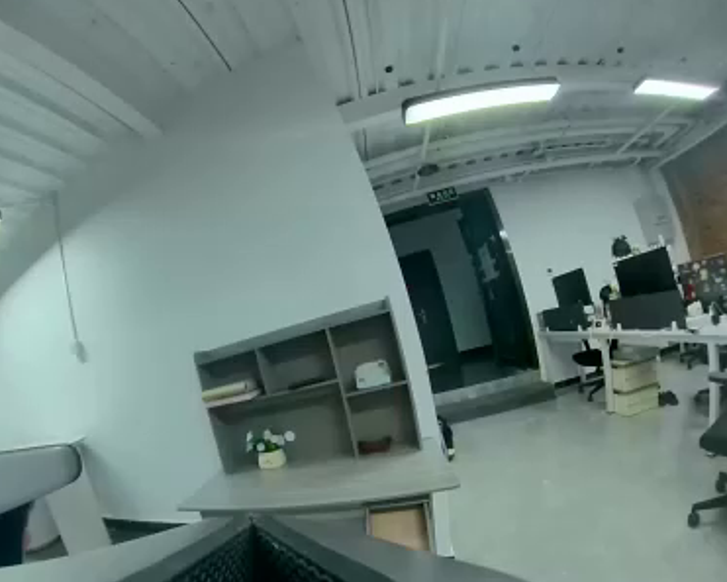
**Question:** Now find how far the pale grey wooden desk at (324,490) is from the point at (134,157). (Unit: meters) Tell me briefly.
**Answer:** About 2.01m, straight-line.

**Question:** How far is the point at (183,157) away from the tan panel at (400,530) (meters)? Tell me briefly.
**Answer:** roughly 1.91m

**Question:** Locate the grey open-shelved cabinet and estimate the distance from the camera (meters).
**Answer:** (304,388), 1.06m

